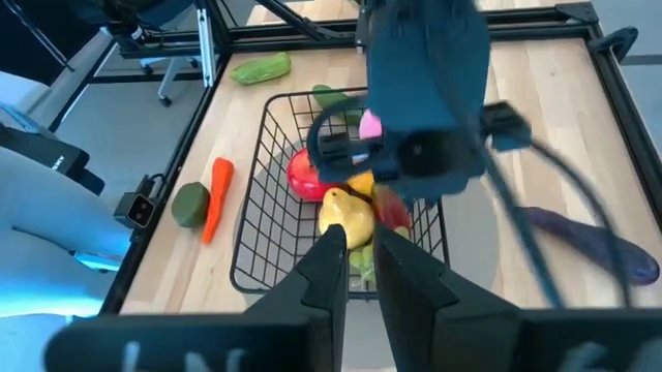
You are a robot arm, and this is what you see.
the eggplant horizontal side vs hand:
right
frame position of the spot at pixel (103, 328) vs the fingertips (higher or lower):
lower
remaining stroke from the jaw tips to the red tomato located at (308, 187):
0.340 m
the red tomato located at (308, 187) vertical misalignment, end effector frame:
0.114 m down
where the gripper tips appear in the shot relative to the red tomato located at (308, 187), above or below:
below
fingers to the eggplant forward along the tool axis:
0.260 m
